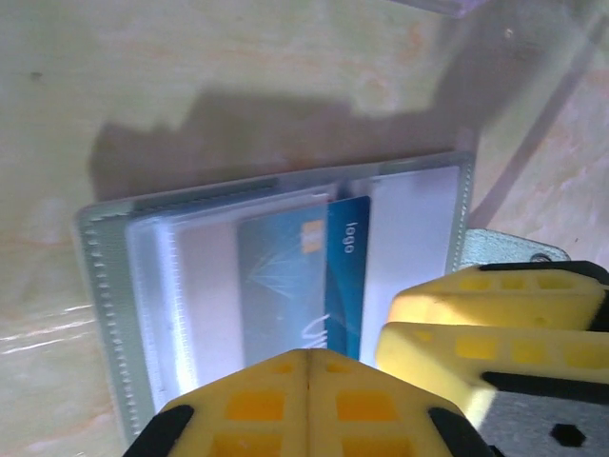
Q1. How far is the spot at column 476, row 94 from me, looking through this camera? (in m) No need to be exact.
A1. Looks like 0.17 m.

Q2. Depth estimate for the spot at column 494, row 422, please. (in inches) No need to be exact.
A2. Depth: 3 in.

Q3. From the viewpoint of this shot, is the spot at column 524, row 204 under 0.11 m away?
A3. No.

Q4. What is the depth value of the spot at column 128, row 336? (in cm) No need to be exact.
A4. Around 11 cm.

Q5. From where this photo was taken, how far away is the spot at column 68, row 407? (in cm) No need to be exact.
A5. 11 cm.

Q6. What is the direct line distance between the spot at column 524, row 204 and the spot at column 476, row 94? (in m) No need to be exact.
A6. It comes to 0.09 m.

